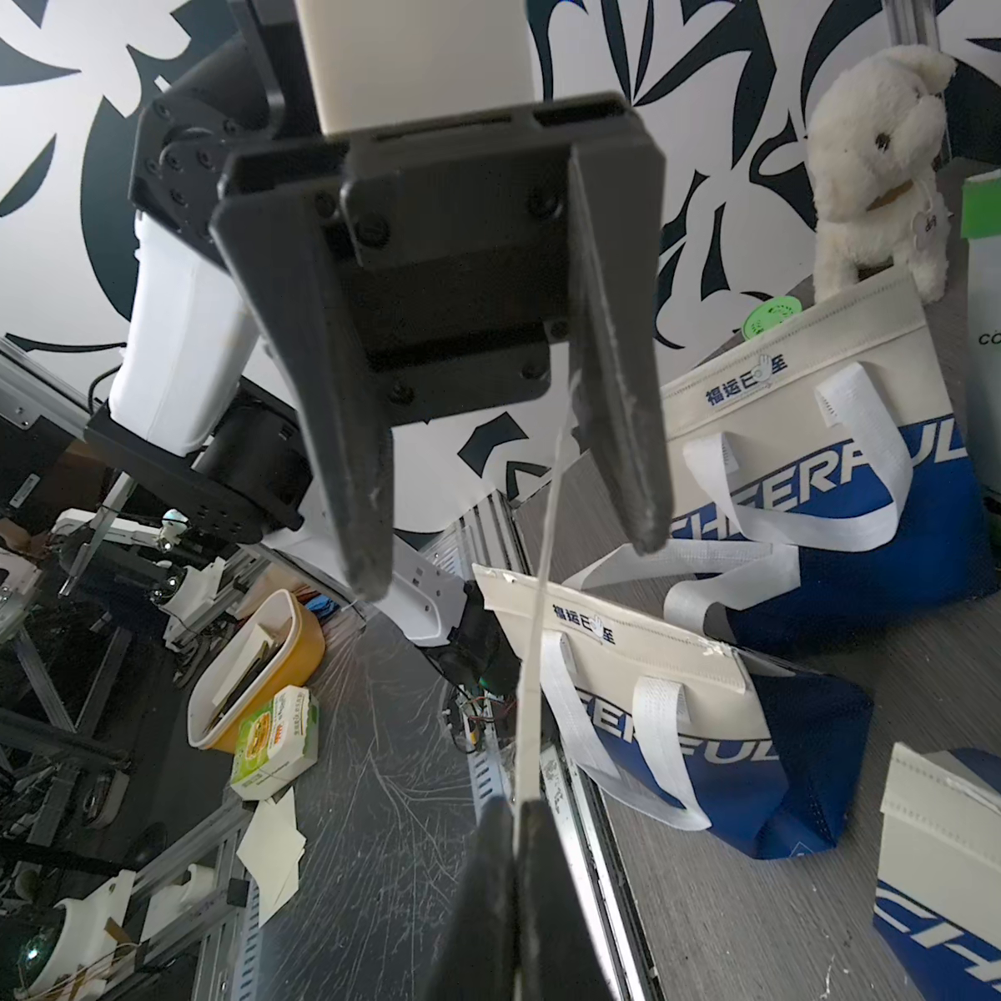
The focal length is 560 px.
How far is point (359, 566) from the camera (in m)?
0.106
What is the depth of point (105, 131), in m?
0.543
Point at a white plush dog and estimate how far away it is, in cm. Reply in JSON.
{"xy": [879, 113], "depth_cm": 50.2}
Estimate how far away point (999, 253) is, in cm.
31.7
